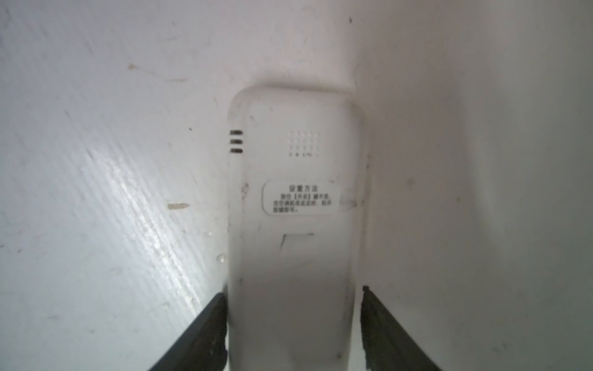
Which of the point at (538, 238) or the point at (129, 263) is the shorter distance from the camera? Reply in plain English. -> For the point at (538, 238) versus the point at (129, 263), closer to the camera is the point at (129, 263).
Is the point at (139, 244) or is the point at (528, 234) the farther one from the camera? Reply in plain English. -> Between the point at (139, 244) and the point at (528, 234), the object deeper in the scene is the point at (528, 234).
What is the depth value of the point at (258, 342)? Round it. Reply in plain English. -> Seen from the camera, the point at (258, 342) lies at a depth of 8 cm.
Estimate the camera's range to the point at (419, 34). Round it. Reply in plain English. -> The depth of the point at (419, 34) is 9 cm.
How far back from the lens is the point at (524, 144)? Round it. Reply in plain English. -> Looking through the camera, the point at (524, 144) is about 10 cm away.
